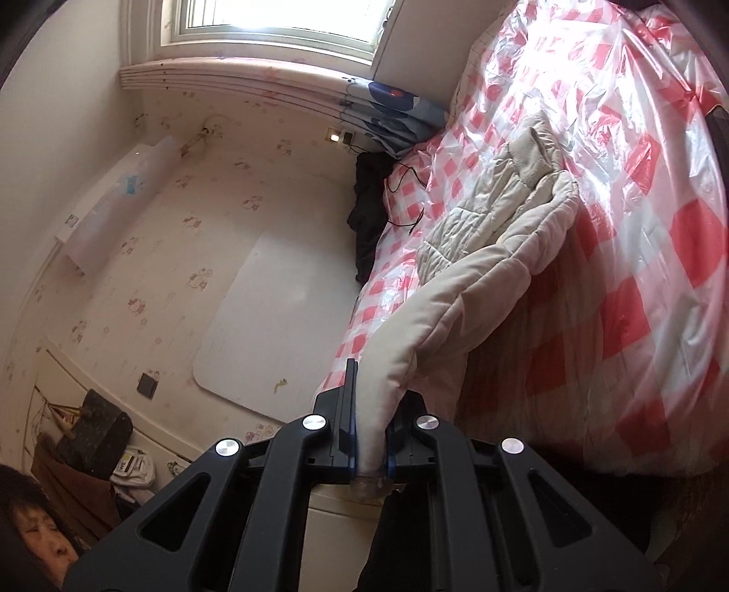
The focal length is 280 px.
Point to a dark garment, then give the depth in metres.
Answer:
(367, 213), 1.229 metres

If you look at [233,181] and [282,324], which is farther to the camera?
[233,181]

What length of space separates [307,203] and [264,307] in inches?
26.56

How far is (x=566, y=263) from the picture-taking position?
0.273 m

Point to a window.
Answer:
(283, 17)

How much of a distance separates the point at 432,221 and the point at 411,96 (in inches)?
25.29

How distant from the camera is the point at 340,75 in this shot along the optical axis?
37.96 inches

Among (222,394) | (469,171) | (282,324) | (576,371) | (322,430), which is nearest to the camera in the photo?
(322,430)

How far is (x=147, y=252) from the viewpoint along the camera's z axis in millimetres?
1120

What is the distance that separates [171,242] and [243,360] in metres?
0.756

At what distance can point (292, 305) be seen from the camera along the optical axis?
3.976ft

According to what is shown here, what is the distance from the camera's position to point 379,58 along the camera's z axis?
35.65 inches

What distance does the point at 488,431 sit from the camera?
1.000 feet

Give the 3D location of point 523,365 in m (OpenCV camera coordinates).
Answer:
(0.192, 0.085, 0.291)

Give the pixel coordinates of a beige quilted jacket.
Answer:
[492, 254]

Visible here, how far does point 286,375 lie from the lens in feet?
3.535

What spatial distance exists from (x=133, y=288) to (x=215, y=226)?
1.802 feet

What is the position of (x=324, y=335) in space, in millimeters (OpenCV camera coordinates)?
(-173, 170, 1191)

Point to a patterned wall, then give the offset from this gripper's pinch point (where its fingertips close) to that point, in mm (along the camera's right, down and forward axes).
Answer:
(182,218), offset (-1004, -460, 1124)

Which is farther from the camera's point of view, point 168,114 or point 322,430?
point 168,114

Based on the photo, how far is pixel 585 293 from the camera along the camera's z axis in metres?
0.231
